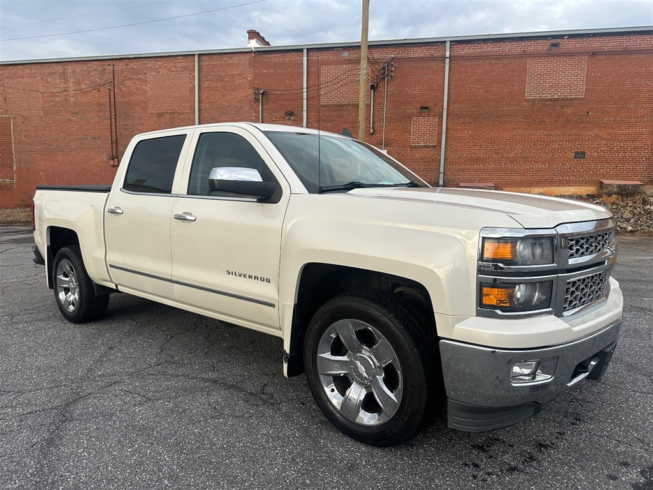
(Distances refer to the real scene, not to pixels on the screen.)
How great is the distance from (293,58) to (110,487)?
702 inches

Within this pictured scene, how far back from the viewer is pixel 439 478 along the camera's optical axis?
7.57ft

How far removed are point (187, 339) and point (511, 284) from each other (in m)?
3.19

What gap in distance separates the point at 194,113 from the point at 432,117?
31.5 ft

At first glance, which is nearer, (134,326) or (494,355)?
(494,355)

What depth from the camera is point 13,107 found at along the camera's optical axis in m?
20.6

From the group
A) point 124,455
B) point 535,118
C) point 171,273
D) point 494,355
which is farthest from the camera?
point 535,118

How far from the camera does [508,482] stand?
2.28 meters

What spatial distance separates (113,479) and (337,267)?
1.60m

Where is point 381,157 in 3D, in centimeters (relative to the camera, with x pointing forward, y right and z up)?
(405, 49, 78)

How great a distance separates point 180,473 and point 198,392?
36.0 inches

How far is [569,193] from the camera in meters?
16.4

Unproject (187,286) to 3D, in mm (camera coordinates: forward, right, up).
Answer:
(3494, -1065, -321)

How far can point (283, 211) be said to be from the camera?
9.45 feet

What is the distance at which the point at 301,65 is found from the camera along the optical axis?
17.8m

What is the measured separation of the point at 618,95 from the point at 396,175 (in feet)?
52.6

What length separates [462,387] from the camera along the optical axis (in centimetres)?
215

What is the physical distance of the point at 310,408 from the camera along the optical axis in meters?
3.01

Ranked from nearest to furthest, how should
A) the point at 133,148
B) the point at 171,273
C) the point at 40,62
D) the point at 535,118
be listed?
the point at 171,273 < the point at 133,148 < the point at 535,118 < the point at 40,62

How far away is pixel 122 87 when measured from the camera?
1941 cm

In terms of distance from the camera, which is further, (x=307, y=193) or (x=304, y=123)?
(x=304, y=123)

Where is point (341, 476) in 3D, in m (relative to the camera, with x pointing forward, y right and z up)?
(2.32, 0.08, -1.18)
